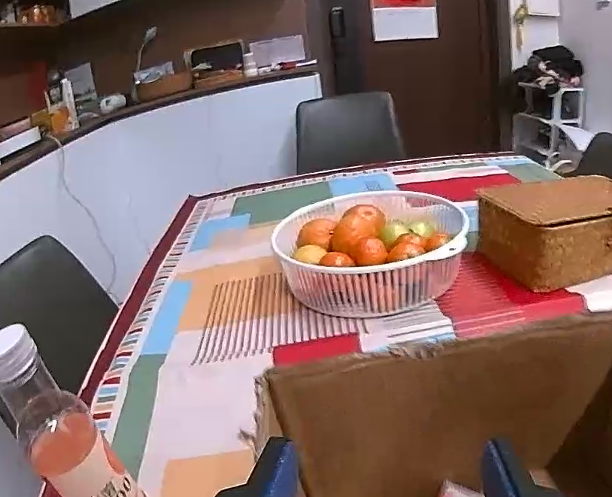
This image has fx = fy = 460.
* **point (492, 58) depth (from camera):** 215 cm
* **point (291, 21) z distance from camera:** 199 cm
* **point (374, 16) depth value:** 215 cm
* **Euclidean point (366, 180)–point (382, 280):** 58 cm
